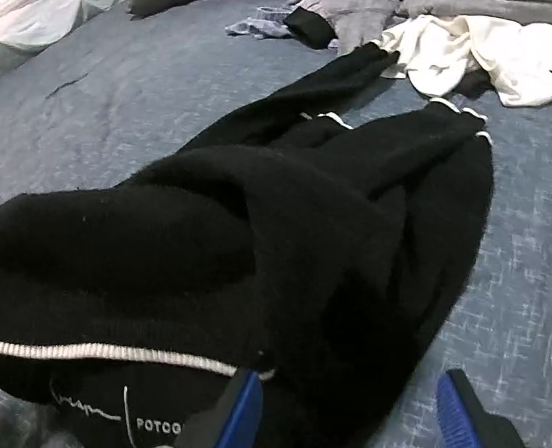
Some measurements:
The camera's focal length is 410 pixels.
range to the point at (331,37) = 543 millimetres
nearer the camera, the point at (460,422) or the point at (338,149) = The point at (460,422)
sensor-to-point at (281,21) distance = 605 millimetres
